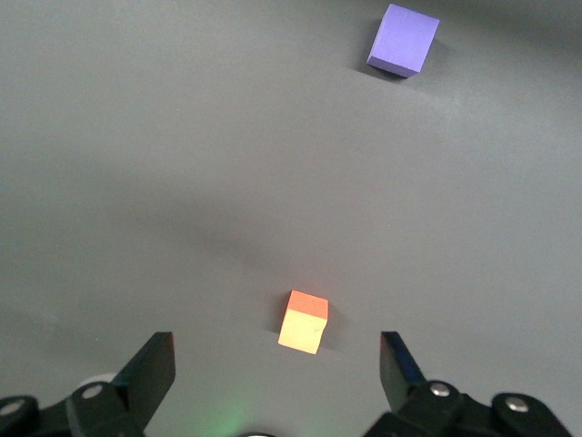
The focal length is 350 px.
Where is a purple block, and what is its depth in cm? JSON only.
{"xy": [403, 39], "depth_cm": 41.3}
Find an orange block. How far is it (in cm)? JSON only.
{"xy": [304, 320], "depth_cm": 51.8}
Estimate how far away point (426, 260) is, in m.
0.54
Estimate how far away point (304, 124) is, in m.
0.50
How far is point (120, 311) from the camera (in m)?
0.61
